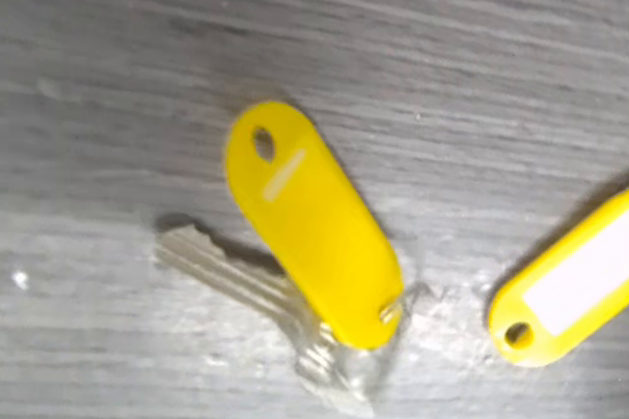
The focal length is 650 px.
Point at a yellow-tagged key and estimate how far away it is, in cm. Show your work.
Pixel: (293, 192)
Edges: (242, 114), (389, 338)
Apparent size = √((389 - 242)² + (338 - 114)²) = 268 px
True size ≈ 5.3 cm
Distance = focal length · true size / apparent size = 650 · 5.3 / 268 = 12.9 cm
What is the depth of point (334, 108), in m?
0.12
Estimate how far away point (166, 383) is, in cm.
13.4
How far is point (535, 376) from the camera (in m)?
0.16
